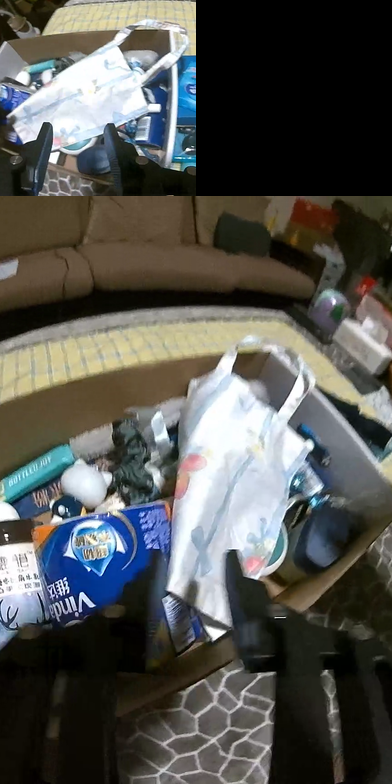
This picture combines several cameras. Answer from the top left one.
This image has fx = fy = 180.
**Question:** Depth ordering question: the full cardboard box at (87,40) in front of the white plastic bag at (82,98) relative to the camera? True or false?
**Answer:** False

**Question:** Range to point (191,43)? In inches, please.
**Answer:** 14.6 inches

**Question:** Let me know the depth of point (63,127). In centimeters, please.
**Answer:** 27.2 centimeters

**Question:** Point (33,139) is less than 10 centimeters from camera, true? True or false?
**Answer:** False

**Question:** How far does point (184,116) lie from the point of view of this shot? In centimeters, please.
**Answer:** 24.2 centimeters

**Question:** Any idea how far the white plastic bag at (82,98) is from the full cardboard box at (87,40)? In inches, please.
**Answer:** 5.4 inches

